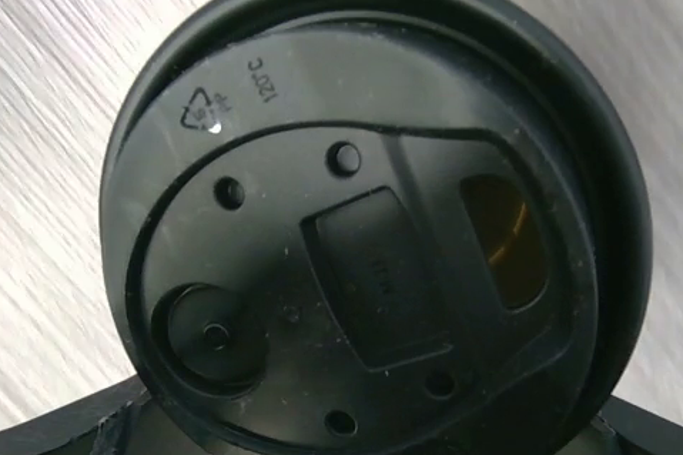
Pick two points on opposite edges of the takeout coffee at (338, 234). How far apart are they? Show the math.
Actual span ≈ 8.1 cm
Edge pixels: (101, 234), (649, 234)
Apparent span = 649 − 101 = 548 px
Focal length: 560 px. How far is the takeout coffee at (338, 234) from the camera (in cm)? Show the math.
Distance = focal length × actual span / apparent span = 560 × 8.1 / 548 = 8.3 cm
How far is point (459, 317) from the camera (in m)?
0.078
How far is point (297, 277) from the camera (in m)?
0.080
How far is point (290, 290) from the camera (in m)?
0.081
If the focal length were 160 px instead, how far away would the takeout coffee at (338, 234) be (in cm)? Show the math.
Distance = focal length × actual span / apparent span = 160 × 8.1 / 548 = 2.4 cm
